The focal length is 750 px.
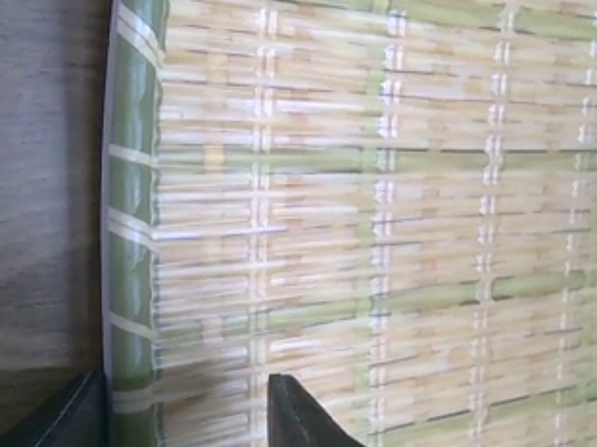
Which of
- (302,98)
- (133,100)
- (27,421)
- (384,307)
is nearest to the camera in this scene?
(27,421)

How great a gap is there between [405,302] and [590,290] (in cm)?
7.0

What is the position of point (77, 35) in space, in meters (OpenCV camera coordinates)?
(-0.041, -0.035, 0.140)

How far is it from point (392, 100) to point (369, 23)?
0.018 meters

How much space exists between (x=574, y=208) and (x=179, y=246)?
12.2 centimetres

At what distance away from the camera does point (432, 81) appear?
18.4cm

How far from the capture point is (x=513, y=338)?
0.210 m

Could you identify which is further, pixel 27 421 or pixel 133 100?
pixel 133 100

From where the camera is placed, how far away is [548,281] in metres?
0.216

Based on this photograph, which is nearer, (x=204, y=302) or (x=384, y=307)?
(x=204, y=302)

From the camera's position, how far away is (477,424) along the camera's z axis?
205 millimetres

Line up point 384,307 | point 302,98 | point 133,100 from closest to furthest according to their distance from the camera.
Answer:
point 133,100
point 302,98
point 384,307

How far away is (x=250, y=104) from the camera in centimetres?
15.6

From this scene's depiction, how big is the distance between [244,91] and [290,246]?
0.114 feet

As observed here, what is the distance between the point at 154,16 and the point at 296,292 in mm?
66

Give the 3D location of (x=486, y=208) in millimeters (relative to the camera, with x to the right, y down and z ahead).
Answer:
(47, -3, 200)

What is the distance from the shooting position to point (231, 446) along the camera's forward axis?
0.161 m

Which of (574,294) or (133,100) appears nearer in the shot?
(133,100)

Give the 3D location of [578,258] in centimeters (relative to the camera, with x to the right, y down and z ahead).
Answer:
(7.9, 1.0, 22.2)

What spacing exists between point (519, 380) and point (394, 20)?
0.104 meters

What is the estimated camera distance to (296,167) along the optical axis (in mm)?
164

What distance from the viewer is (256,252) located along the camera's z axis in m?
0.160

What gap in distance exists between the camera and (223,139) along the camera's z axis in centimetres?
15.4
